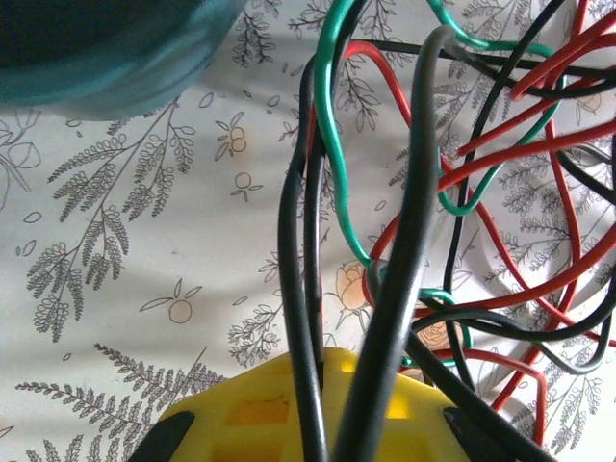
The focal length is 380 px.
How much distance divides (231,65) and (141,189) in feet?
0.176

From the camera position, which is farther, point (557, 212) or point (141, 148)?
point (557, 212)

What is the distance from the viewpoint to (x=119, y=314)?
0.428 ft

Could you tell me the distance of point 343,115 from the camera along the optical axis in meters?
0.140

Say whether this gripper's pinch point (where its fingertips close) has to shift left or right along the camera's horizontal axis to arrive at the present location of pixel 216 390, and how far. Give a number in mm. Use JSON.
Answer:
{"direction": "left", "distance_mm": 20}

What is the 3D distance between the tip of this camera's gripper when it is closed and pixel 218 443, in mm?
39

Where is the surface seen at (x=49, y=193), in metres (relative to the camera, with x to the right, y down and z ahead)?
(-0.088, -0.013, 0.125)

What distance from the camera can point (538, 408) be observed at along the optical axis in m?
0.158

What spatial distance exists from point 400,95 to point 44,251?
0.450 feet

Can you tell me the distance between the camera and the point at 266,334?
0.457 ft

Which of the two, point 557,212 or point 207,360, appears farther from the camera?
point 557,212

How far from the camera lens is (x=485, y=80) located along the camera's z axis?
14.8cm

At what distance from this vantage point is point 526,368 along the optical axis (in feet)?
0.496

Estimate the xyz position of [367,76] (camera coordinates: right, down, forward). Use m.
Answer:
(0.021, -0.058, 0.140)

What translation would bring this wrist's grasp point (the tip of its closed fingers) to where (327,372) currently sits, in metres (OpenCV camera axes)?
(0.002, -0.005, -0.016)

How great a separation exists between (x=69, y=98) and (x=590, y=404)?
21.9 centimetres

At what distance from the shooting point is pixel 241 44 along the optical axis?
13.2 cm

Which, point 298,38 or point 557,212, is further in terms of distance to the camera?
point 557,212

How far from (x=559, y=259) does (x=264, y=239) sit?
12.5cm

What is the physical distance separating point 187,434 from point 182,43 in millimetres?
70

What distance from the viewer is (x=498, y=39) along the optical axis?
14.8 cm

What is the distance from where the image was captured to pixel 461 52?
0.141 m

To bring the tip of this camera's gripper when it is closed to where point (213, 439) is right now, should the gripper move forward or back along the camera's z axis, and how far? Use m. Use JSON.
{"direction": "back", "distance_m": 0.036}

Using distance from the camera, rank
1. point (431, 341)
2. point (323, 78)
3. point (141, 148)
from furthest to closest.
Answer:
1. point (431, 341)
2. point (141, 148)
3. point (323, 78)

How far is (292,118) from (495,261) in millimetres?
100

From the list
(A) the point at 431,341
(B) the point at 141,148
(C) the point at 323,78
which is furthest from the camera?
(A) the point at 431,341

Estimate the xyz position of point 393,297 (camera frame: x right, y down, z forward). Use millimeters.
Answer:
(10, 8, 44)
